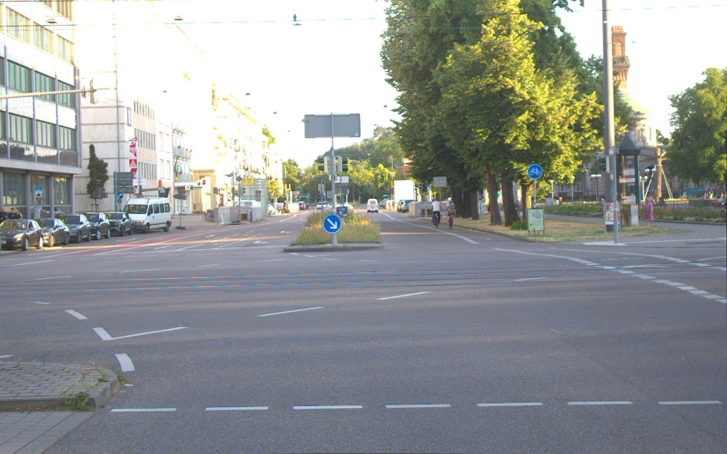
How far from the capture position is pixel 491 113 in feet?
198

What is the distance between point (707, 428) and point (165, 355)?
6300mm

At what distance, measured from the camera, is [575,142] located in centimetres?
6153

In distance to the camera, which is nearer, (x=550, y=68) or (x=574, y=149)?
(x=574, y=149)

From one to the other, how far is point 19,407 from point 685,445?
4.91 metres

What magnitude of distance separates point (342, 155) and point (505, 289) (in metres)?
25.3

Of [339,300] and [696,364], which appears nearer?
[696,364]

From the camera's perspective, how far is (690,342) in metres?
14.3

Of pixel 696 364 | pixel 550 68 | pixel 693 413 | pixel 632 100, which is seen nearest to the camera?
pixel 693 413

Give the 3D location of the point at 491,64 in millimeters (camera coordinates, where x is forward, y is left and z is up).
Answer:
(59885, -6026, 7250)

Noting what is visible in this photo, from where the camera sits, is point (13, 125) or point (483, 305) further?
point (13, 125)

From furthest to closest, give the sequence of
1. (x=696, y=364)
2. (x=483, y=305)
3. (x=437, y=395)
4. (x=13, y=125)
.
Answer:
1. (x=13, y=125)
2. (x=483, y=305)
3. (x=696, y=364)
4. (x=437, y=395)

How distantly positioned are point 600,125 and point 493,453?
2130 inches

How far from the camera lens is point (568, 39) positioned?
68.0 meters

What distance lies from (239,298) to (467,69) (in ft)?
133

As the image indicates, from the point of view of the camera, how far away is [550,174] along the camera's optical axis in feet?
171

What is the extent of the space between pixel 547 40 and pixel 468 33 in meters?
4.17

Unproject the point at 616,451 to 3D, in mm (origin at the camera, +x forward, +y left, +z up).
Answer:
(8315, -1636, -1459)

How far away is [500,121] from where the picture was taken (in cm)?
5963

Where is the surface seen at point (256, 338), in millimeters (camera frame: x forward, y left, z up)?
(14916, 1203, -1331)

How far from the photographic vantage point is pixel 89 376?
1109cm

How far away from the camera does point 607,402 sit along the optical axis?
33.7 ft

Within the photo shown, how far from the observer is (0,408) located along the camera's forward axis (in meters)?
9.83
